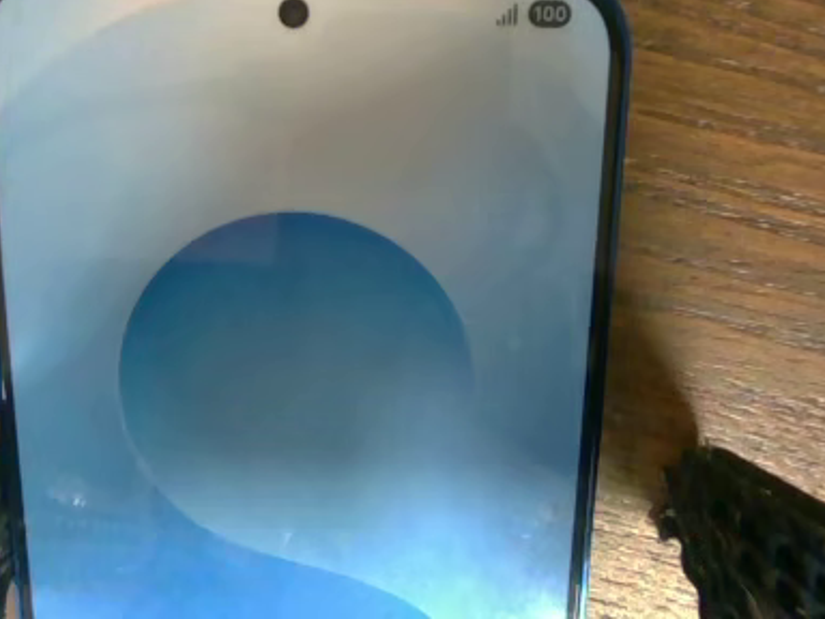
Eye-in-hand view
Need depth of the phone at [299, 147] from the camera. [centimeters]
7.8 centimetres.
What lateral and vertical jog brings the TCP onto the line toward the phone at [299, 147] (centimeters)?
Left: 0.6 centimetres, up: 4.7 centimetres.
